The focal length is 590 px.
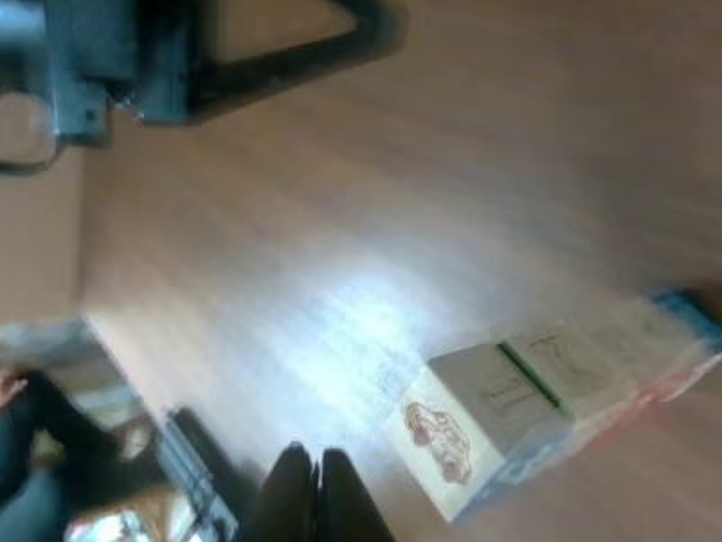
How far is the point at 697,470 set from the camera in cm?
24.7

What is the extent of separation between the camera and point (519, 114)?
0.288m

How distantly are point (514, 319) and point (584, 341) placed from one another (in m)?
0.126

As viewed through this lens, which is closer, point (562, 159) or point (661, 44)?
point (661, 44)

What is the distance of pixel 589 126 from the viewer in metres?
0.265

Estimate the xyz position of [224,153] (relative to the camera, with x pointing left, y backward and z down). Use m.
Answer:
(0.116, -0.484, -0.099)

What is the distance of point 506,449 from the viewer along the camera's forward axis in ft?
0.447

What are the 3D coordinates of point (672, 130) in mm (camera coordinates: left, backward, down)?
(-123, -241, -56)

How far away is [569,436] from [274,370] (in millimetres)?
329

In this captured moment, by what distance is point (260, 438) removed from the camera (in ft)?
1.591

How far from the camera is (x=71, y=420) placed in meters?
1.738

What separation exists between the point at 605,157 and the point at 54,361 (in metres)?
2.393

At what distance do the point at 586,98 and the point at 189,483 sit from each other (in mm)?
470

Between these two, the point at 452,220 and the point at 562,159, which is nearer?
the point at 562,159

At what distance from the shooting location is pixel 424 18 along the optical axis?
324 millimetres

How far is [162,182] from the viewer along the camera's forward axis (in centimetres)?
57.5

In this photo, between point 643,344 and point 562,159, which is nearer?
point 643,344

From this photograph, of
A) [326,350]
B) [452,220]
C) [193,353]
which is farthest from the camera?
[193,353]

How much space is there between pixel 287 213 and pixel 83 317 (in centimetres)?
52.1

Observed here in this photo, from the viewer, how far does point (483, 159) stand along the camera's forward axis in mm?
305

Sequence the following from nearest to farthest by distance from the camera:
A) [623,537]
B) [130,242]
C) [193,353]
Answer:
[623,537]
[193,353]
[130,242]

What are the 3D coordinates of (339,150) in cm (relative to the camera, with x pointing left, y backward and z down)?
(1.5, -38.2, -7.9)

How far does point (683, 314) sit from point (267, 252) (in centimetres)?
29.8
